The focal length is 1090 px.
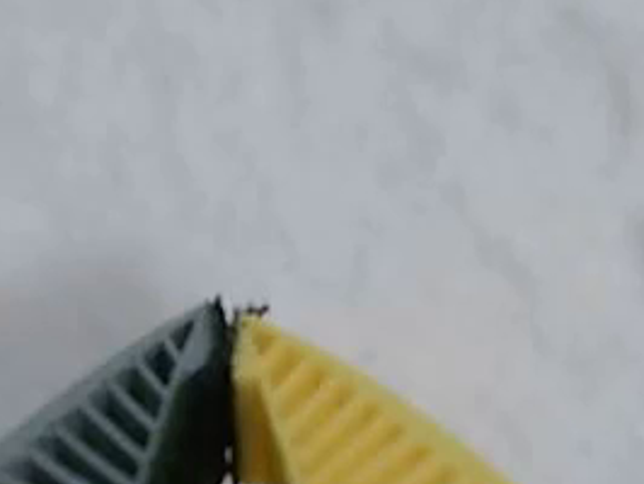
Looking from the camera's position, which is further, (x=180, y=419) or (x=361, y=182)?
(x=361, y=182)

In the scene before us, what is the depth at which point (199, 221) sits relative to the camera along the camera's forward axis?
0.146m

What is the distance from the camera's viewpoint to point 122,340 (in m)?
0.146

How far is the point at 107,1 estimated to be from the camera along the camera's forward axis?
150mm

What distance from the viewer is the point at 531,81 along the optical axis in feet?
0.475

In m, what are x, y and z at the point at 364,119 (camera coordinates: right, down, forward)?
(0.006, -0.016, 0.146)

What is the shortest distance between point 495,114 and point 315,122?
2.4 centimetres

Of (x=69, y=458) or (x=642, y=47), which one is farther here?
(x=642, y=47)

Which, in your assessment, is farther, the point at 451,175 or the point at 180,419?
the point at 451,175

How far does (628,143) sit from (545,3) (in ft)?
0.071

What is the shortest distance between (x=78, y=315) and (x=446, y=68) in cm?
5.9

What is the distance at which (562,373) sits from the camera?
0.462 ft

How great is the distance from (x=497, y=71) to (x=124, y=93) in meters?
0.051

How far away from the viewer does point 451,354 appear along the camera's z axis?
0.466 ft

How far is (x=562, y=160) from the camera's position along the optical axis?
0.143 m

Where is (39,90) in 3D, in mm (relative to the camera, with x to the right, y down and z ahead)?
(-39, -21, 150)

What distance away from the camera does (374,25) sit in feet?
0.482

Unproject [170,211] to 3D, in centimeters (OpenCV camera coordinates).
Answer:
(-2.0, -0.4, 14.7)

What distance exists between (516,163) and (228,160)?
3.8 centimetres

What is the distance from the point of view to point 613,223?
0.142 metres

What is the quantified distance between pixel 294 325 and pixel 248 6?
0.044 metres
